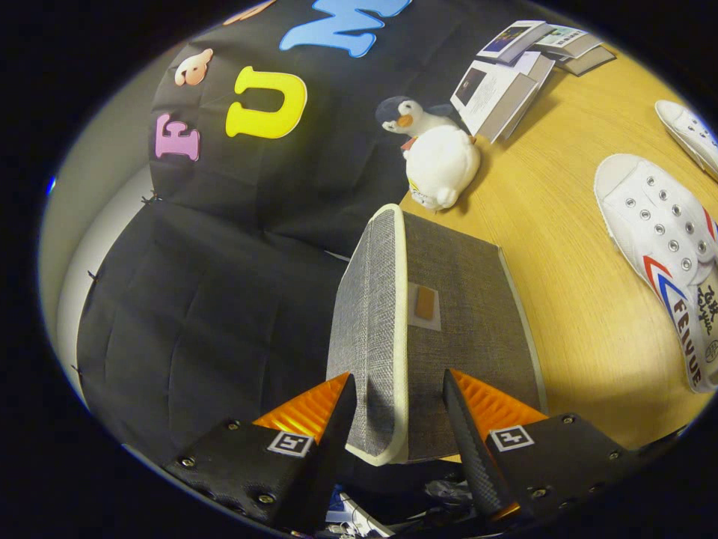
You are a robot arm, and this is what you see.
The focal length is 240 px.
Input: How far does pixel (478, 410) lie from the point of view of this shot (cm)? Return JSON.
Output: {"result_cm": 8.6}
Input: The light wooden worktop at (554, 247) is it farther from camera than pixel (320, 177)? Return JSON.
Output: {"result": false}
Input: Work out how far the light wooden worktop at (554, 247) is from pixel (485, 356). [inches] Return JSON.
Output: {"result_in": 6.6}
